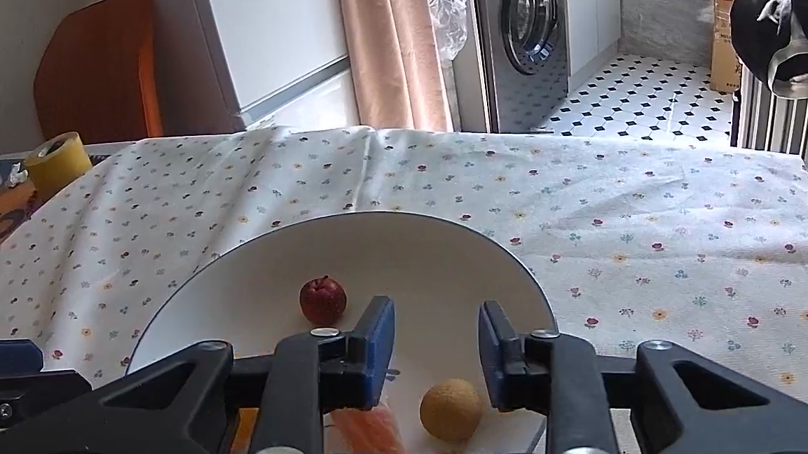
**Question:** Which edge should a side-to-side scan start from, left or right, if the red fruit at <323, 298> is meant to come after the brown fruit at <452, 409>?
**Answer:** right

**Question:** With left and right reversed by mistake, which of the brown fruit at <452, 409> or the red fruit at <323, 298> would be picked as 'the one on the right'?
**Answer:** the red fruit

